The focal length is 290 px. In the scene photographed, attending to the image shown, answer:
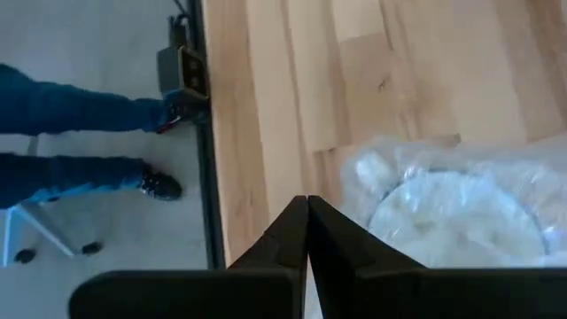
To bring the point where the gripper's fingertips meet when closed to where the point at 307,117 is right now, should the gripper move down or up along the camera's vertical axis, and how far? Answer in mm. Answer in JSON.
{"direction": "up", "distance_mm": 61}

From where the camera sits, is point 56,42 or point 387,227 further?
point 56,42

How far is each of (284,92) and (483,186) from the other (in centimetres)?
19.3

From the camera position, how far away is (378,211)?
0.832ft

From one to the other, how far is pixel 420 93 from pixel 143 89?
1.324 metres

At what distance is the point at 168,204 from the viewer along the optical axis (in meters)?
1.198

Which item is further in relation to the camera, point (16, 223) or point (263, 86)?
point (16, 223)

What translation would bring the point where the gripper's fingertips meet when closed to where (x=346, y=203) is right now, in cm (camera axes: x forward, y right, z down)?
(15.2, 4.8, 2.0)

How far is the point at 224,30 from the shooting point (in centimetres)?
31.2

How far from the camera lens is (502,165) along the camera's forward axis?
23.2cm

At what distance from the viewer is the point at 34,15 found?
1.544 m

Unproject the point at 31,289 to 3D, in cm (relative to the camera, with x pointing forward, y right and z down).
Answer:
(134.8, -118.9, 60.5)

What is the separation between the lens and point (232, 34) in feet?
1.012

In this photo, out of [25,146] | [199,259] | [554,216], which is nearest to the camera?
[554,216]

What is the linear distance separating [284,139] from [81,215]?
1.402 meters

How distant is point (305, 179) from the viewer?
0.897 ft

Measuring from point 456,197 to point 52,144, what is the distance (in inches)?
67.64

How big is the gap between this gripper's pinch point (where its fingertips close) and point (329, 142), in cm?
16.9

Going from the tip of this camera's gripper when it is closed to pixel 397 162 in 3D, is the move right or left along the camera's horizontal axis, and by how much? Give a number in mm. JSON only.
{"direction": "right", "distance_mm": 91}

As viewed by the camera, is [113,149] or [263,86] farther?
[113,149]

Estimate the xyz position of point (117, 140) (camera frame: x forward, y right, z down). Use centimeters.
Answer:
(129.8, -75.2, -9.5)

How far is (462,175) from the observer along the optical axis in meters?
0.239

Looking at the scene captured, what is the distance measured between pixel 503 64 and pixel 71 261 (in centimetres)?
165.5

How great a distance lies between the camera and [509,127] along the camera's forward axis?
0.767 feet

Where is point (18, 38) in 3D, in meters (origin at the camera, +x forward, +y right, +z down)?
(1.557, -1.444, -0.670)

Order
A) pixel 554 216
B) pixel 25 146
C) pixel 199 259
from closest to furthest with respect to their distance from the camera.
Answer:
pixel 554 216 → pixel 199 259 → pixel 25 146

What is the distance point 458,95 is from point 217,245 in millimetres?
264
